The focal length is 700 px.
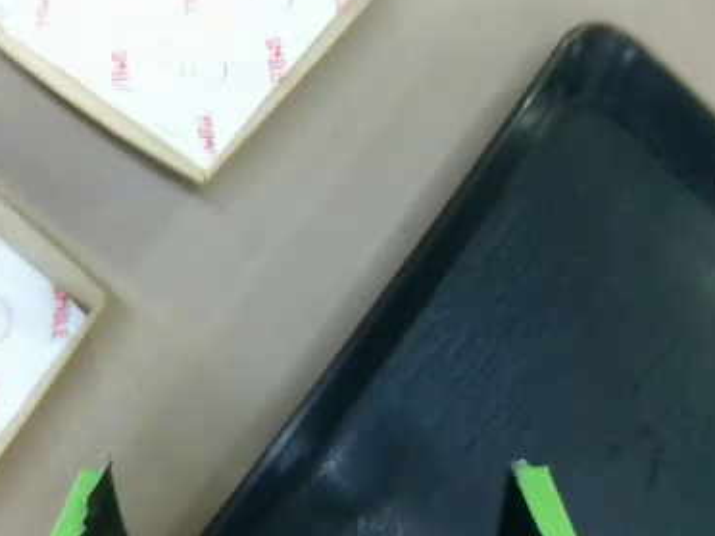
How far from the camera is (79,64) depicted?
25.2 cm

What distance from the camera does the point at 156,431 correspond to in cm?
23.8

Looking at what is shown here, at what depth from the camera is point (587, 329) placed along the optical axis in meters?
0.271

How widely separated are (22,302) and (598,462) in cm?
23.0

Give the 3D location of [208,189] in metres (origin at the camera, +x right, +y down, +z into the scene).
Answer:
(-0.055, -0.030, 0.255)

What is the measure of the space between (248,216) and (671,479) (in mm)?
207

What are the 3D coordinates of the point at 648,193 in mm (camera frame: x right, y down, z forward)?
(128, -33, 289)

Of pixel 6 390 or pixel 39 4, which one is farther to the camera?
pixel 39 4

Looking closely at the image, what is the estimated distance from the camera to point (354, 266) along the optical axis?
261 mm

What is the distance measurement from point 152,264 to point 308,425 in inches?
3.22

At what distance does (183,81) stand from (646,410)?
230 millimetres

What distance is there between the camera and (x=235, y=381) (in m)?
0.246

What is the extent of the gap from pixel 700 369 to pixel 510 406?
96 millimetres

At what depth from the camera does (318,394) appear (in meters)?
0.223

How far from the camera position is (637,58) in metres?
0.276

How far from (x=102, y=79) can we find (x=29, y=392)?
123 mm

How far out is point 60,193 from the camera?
0.799ft

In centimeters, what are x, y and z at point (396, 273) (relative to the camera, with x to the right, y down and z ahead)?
(1.4, 0.2, 23.9)

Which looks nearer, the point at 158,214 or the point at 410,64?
the point at 158,214

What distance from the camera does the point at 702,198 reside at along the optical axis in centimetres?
29.5
